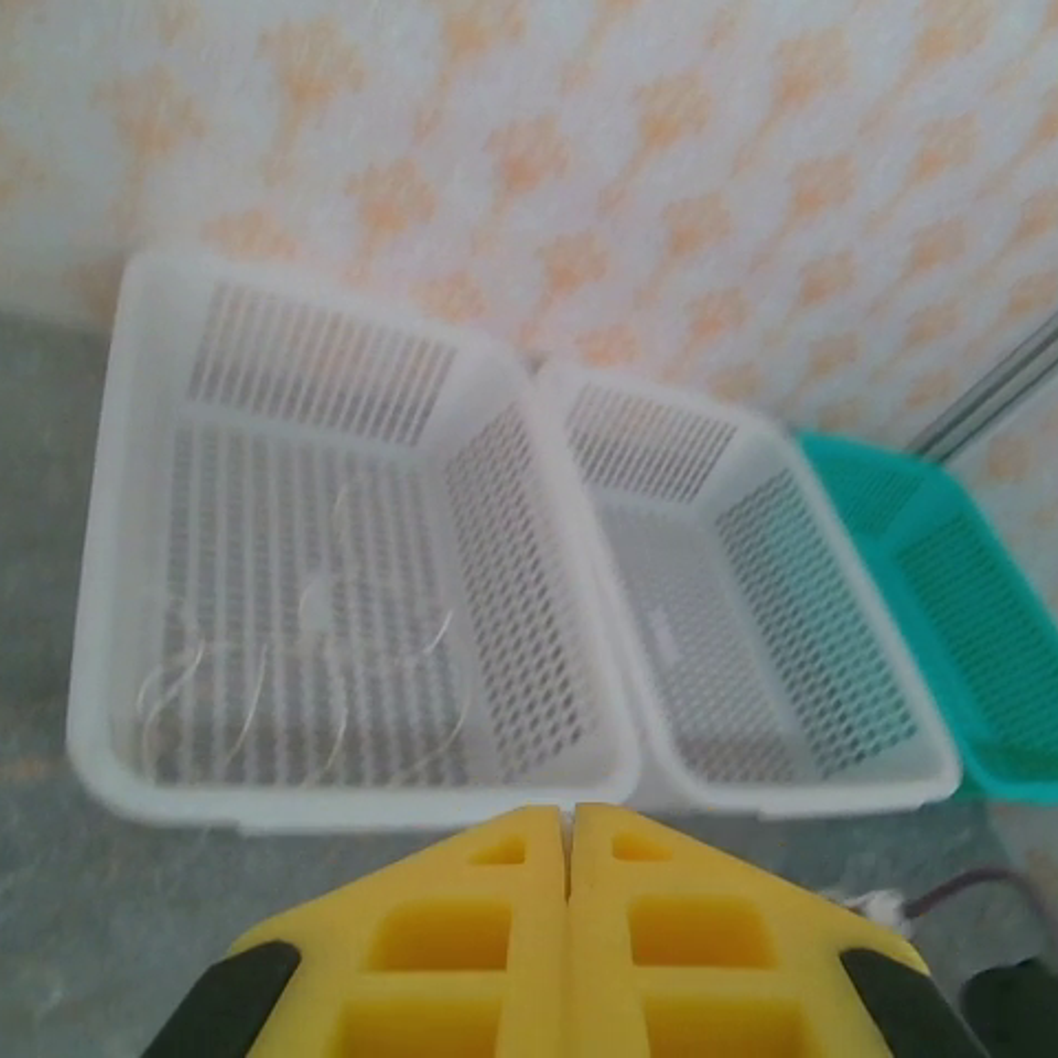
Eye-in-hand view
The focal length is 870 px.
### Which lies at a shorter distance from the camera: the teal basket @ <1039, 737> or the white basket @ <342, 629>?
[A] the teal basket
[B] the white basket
[B]

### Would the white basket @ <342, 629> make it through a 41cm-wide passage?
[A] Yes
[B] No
[A]

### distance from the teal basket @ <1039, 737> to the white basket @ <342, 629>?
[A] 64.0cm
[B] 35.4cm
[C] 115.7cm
[A]

